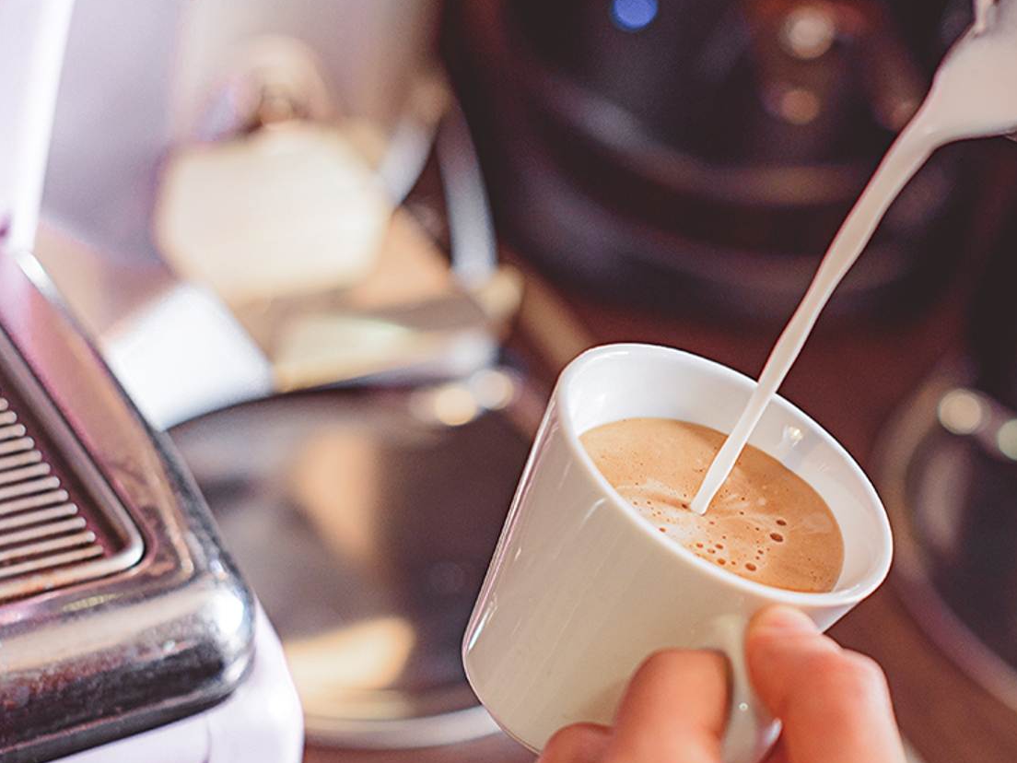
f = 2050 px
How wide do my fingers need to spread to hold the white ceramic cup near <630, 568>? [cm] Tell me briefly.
Something like 9.0 cm.

